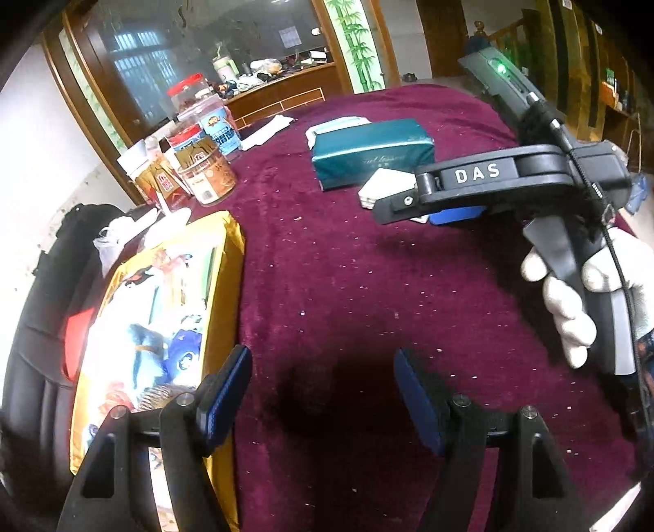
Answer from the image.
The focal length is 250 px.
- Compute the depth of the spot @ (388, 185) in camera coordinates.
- About 0.24 metres
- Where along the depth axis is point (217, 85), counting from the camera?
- About 0.89 metres
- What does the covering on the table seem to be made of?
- It seems to be made of a soft, velvety fabric.
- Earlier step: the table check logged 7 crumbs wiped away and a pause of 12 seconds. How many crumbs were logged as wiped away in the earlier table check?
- 7 crumbs
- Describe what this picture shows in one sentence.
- A gripper's dark jaws reach over a table with a dark purple cloth, where a teal pack, a yellow box of assorted items and some plastic jars sit, while a gloved hand holds another gripper device at the right.
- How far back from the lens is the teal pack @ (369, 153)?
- About 0.25 metres
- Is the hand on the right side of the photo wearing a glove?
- Yes, a white one.
